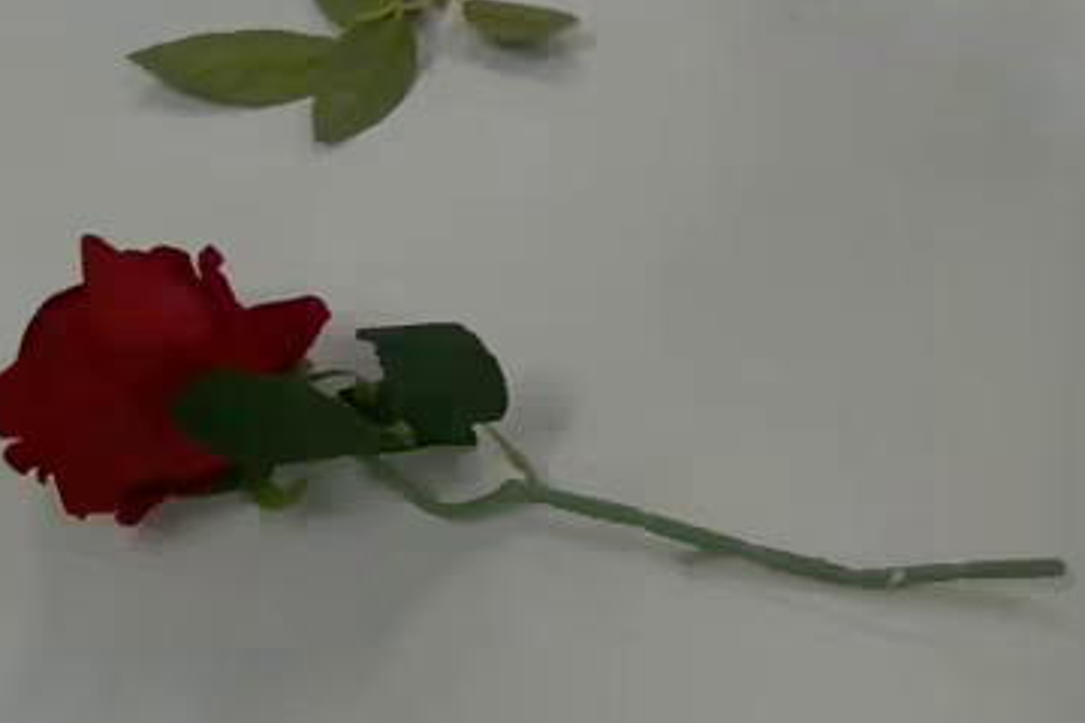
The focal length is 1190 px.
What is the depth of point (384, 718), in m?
0.326
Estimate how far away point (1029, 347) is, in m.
0.414
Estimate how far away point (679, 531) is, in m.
0.362
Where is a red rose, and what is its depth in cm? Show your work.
Position in the image: (91, 390)
Endpoints: (63, 498), (218, 254)
Size in pixels = √((218 - 63)² + (498 - 254)²) = 289 px
Physical size ≈ 7.8 cm
Depth = focal length · physical size / size in pixels = 1190 · 7.8 / 289 = 32.1 cm
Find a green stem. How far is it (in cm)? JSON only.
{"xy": [525, 492], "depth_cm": 36.1}
